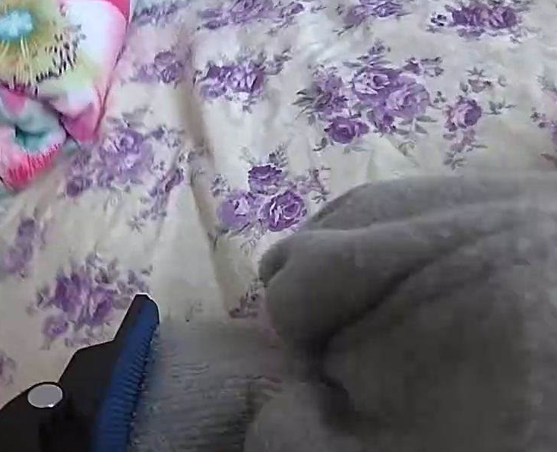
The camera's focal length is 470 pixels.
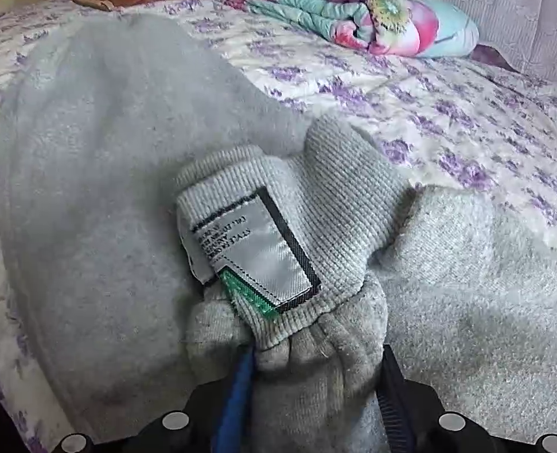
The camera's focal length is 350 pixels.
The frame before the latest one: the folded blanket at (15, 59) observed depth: 24.0 centimetres
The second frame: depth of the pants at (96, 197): 16.9 centimetres
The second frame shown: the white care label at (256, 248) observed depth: 12.7 centimetres
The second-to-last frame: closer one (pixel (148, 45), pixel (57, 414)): pixel (57, 414)
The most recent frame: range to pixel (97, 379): 11.5 centimetres
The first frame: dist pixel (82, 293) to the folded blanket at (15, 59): 15.2 centimetres
